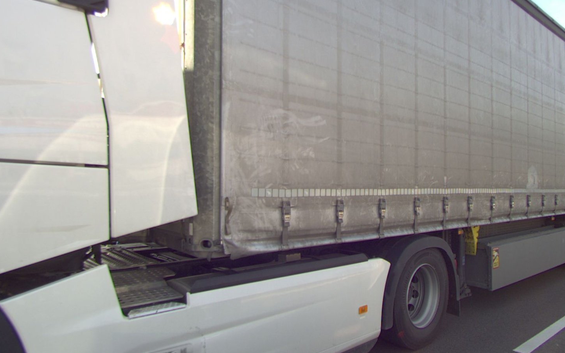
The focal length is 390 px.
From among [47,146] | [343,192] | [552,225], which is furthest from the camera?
[552,225]

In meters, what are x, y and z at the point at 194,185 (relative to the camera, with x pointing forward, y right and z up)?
(2.17, -0.49, -0.05)

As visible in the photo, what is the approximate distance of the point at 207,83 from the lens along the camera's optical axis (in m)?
2.27

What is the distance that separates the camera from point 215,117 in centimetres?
230

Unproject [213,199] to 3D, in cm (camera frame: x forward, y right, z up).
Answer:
(226, -40, -13)

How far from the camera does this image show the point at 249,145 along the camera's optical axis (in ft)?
7.81

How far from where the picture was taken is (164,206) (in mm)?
2062

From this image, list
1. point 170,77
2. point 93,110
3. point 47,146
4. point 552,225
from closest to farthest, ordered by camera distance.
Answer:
point 47,146 < point 93,110 < point 170,77 < point 552,225

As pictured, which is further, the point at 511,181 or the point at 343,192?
the point at 511,181

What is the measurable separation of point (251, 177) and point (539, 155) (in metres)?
4.83

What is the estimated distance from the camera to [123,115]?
77.5 inches

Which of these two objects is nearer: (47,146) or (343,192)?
(47,146)

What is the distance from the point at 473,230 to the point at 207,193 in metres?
3.73

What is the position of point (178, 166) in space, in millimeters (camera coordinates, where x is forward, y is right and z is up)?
(2094, -559, 52)

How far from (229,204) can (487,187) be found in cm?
338

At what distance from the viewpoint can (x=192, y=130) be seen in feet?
7.77

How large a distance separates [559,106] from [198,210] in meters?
6.09

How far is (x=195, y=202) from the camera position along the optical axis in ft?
6.95

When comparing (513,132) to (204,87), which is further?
(513,132)

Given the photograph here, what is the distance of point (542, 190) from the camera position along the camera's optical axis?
219 inches

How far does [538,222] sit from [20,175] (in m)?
7.75

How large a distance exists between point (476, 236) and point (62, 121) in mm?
5347

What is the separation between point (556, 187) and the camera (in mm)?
5893
